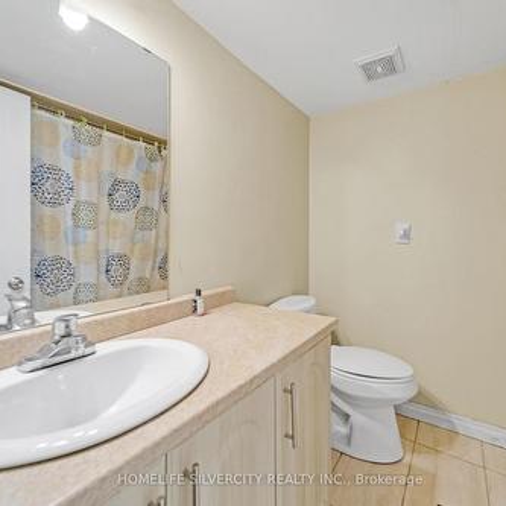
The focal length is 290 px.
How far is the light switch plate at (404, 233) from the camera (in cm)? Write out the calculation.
Endpoints: (403, 222), (403, 244)
Physical size ~ 14.0 cm
Apparent size = 244 - 222 = 22 px
Distance from the camera = focal length * physical size / apparent size = 290 * 14.0 / 22 = 184.5 cm
